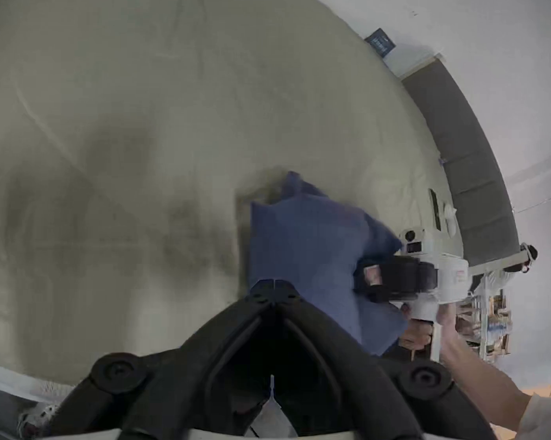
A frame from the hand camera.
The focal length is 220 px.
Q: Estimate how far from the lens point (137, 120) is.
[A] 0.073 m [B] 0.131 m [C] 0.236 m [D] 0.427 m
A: B
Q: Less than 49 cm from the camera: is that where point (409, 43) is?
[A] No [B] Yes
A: A
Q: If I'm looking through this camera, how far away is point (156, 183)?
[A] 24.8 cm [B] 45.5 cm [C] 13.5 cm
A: C
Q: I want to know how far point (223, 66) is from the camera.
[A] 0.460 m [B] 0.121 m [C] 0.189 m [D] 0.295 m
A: C
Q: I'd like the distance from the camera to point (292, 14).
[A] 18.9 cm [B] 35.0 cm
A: B
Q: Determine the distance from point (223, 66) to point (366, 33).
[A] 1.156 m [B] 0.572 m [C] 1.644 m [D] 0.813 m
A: A
